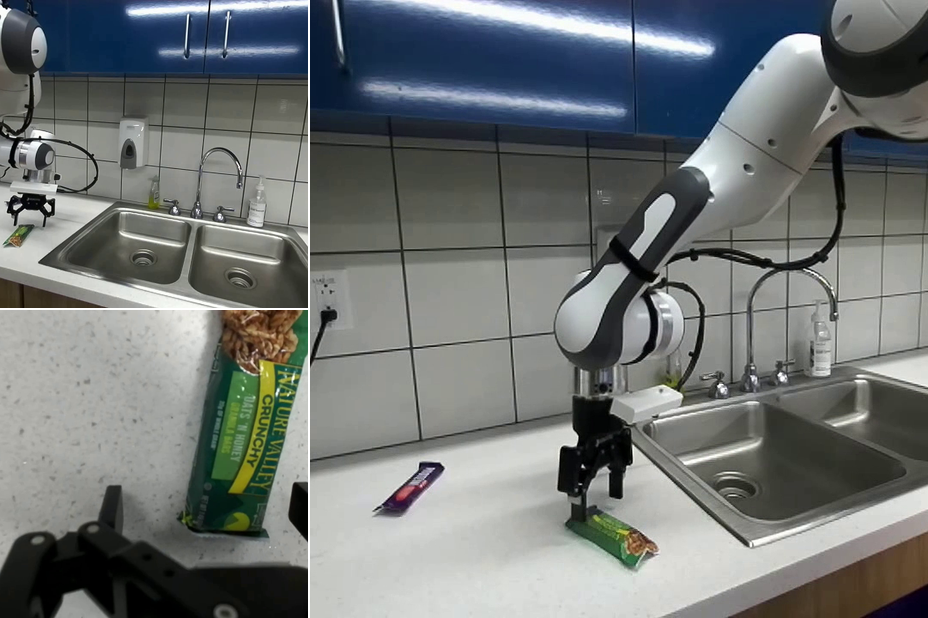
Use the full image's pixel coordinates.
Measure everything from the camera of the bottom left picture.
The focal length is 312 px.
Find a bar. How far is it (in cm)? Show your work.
Location: (247, 438)
Edge pixels: (202, 409), (287, 427)
Size in the image = sqrt((287 - 202)^2 + (427 - 409)^2) = 87 px
True size ≈ 4.3 cm
Depth = focal length * true size / size in the image = 312 * 4.3 / 87 = 15.4 cm
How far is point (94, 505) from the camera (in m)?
0.174
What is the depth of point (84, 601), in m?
0.191
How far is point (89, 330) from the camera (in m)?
0.149
